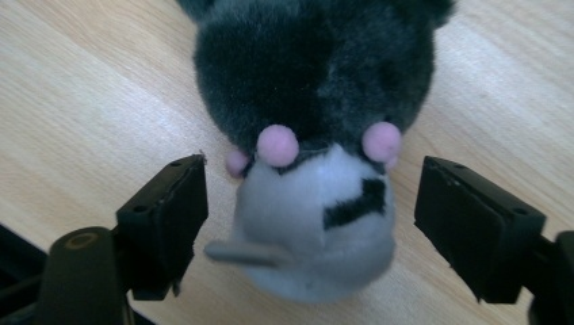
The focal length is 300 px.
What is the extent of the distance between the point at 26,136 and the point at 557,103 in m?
0.221

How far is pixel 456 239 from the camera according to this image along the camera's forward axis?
76 millimetres

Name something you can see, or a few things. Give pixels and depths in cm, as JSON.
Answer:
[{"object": "plush toy", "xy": [314, 127], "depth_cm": 7.5}]

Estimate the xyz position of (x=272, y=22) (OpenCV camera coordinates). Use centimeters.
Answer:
(-0.3, -3.3, 7.0)

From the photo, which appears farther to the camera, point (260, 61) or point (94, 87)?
point (94, 87)

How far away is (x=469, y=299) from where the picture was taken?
0.127 m

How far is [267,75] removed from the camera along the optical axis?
7.3 centimetres

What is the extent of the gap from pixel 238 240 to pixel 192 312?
78 mm

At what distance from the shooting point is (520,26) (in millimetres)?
110

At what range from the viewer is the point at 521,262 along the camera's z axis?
6.3 centimetres

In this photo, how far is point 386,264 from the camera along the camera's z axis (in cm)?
8.2

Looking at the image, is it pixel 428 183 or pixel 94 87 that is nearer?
pixel 428 183

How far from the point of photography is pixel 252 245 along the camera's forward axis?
0.228ft

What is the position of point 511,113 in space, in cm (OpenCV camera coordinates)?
(8.8, -1.9, 11.5)

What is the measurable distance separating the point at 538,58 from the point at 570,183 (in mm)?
52

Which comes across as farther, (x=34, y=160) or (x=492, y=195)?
(x=34, y=160)

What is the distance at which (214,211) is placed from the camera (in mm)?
129

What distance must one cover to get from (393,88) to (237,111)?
41mm
